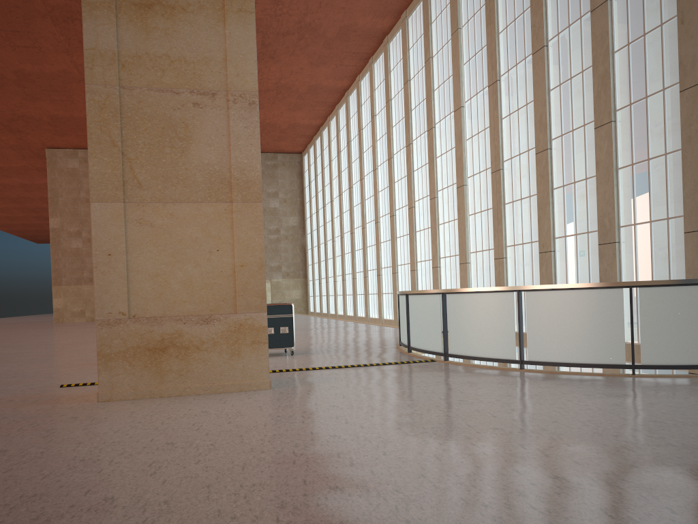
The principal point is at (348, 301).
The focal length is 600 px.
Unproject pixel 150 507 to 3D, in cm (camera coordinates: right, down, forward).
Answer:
(-167, 173, 508)

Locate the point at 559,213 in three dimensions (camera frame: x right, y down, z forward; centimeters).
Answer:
(711, -296, 2041)

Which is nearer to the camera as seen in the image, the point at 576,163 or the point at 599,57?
the point at 599,57

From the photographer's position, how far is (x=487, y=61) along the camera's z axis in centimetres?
2451

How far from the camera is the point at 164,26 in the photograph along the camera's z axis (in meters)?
10.9

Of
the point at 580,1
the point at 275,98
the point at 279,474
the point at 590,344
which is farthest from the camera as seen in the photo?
the point at 275,98

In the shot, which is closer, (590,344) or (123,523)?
(123,523)

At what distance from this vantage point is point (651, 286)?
1110 cm

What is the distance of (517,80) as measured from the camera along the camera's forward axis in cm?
2259

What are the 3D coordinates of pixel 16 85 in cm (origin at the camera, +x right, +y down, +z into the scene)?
(-2346, -1520, 4250)

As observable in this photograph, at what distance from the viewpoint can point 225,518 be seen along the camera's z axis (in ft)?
15.6

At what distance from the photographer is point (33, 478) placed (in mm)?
6065

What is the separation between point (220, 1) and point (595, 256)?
43.2 ft

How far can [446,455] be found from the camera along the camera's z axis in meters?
6.33

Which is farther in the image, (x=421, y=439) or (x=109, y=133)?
(x=109, y=133)

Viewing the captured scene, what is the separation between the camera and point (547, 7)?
67.4 feet

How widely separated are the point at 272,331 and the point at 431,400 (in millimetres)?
8861

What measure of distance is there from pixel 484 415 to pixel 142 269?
256 inches

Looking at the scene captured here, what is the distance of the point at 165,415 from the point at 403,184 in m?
28.1

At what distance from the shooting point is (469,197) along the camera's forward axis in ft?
88.3

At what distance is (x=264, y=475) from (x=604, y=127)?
16.1 metres

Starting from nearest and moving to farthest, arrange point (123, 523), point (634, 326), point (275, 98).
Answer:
point (123, 523)
point (634, 326)
point (275, 98)

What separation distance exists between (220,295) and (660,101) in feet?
41.4
